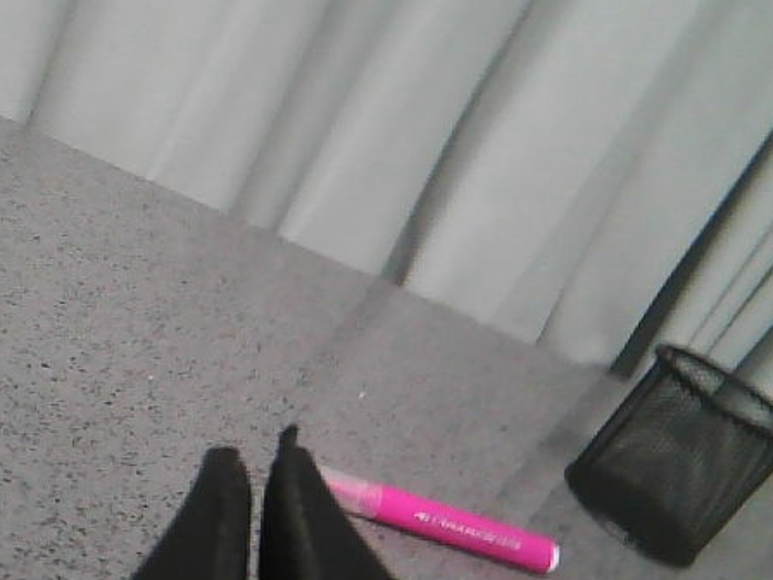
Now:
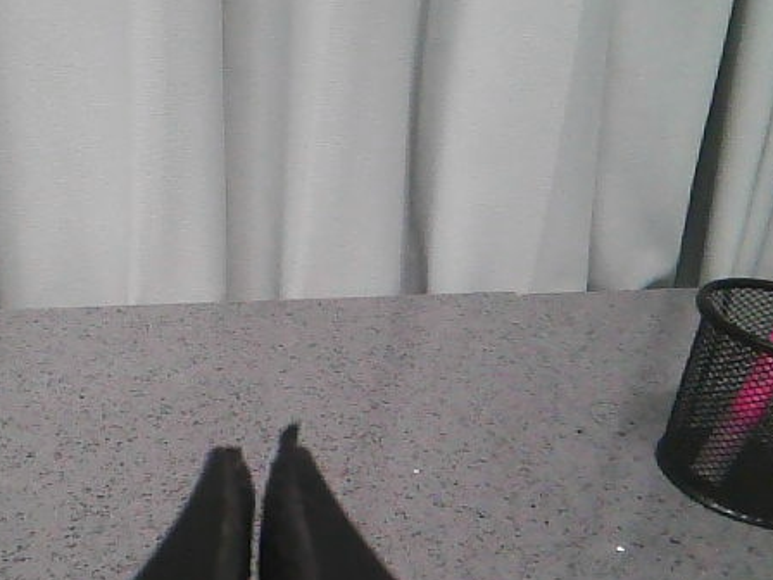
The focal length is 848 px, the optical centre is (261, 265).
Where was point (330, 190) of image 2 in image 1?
[363, 155]
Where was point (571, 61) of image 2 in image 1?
[609, 133]
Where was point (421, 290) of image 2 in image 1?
[398, 281]
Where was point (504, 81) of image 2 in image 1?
[547, 126]
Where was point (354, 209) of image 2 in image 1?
[375, 182]
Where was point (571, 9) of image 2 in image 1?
[628, 87]
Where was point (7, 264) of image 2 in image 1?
[52, 96]
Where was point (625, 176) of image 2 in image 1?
[605, 262]
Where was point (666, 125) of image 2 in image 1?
[658, 231]
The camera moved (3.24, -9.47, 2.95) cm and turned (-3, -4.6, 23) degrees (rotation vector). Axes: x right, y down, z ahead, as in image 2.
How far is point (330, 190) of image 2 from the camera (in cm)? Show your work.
In image 1: (363, 155)
Lens distortion: small
With the camera's turn undone = (363, 155) rotated by (3, 4.6, -23) degrees = (371, 64)
Parallax in y = 64 - 190 = -126 px
Pixels from centre = 64 - 265 = -201 px
Depth = (focal length * move down - pixels from centre * move ahead) / parallax = (848 * (-9.47) - (-201) * 2.95) / (-126) = (-8030.56 - (-592.95)) / (-126) = -7437.61 / (-126) = 59.0 cm
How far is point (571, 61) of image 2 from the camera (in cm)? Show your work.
In image 1: (609, 133)
Lens distortion: small
With the camera's turn undone = (609, 133) rotated by (3, 4.6, -23) degrees = (602, -63)
Parallax in y = -63 - 61 = -124 px
Pixels from centre = -63 - 265 = -328 px
Depth = (focal length * move down - pixels from centre * move ahead) / parallax = (848 * (-9.47) - (-328) * 2.95) / (-124) = (-8030.56 - (-967.6)) / (-124) = -7062.96 / (-124) = 57.0 cm
